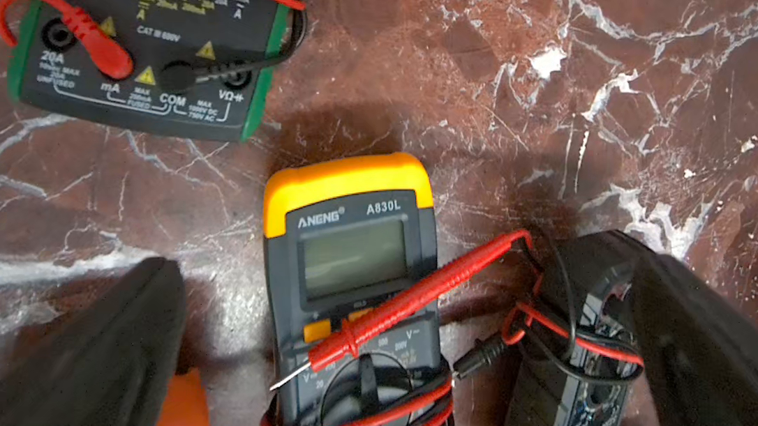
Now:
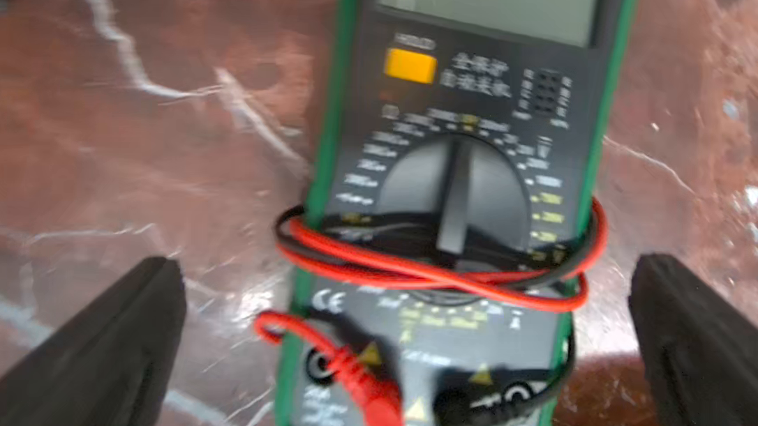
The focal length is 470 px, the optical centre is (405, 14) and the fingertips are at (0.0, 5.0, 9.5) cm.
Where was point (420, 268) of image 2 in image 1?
out of view
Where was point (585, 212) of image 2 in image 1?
out of view
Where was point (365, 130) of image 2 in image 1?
out of view
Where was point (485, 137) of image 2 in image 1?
out of view
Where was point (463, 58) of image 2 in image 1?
out of view
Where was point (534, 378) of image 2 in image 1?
[253, 58]
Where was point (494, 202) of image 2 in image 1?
out of view
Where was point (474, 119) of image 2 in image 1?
out of view
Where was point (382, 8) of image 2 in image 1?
out of view
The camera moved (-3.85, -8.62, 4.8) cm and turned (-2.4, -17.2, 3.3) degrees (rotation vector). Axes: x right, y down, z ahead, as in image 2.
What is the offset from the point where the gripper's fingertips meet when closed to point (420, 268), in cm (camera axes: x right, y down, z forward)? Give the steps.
Same point in image 1: out of view, so can't triangulate
Depth ≈ 12.1 cm
Right of the camera ≈ 0.4 cm
Down from the camera ≈ 6.1 cm
From the fingertips = (right, down, depth) - fingertips = (0.4, 6.1, 12.1) - (0.0, 5.0, 9.5) = (0.4, 1.1, 2.6) cm
Is that point where the fingertips would close? no
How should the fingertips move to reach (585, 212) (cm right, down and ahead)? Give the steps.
Same point in image 1: out of view, so can't triangulate
Depth ≈ 13.5 cm
Right of the camera ≈ 5.2 cm
Down from the camera ≈ 5.3 cm
From the fingertips = (right, down, depth) - fingertips = (5.2, 5.3, 13.5) - (0.0, 5.0, 9.5) = (5.2, 0.3, 4.0) cm
Is that point where the fingertips would close? no
